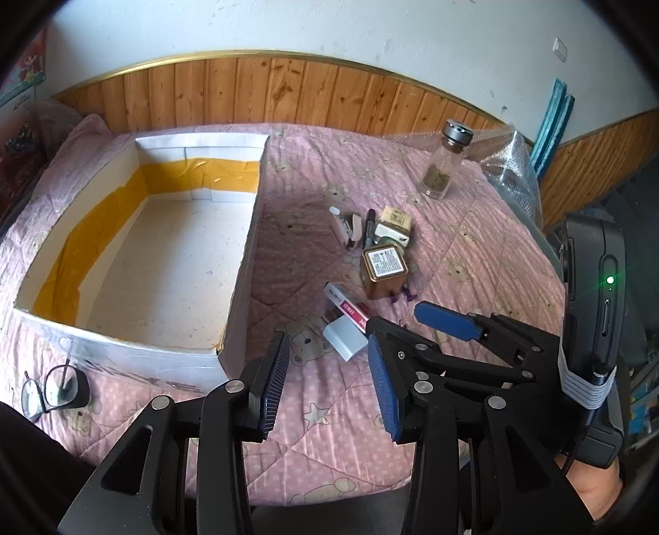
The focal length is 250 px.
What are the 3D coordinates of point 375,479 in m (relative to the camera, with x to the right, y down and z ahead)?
(0.048, 0.200, 0.183)

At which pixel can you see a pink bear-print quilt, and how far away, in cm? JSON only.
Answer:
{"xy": [330, 416], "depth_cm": 22.0}

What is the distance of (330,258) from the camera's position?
0.353m

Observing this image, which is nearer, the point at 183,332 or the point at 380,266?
the point at 183,332

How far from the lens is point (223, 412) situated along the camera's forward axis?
6.4 centimetres

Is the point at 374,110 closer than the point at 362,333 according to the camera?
No

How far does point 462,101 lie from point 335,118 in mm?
444

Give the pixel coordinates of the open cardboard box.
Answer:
(243, 264)

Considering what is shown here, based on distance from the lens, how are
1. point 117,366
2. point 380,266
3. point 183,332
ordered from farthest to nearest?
point 380,266 → point 183,332 → point 117,366

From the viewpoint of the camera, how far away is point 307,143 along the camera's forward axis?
1.905 feet

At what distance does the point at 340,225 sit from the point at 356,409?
0.252 meters

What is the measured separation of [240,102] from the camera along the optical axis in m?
0.571

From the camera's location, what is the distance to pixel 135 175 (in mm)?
297

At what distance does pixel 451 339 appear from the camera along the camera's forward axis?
0.303m

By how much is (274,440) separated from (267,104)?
0.756 meters

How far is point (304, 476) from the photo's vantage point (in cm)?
17.8

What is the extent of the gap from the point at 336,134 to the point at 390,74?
0.256m

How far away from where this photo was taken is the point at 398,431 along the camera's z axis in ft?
0.205

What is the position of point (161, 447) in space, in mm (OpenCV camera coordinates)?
(-45, 47, 45)
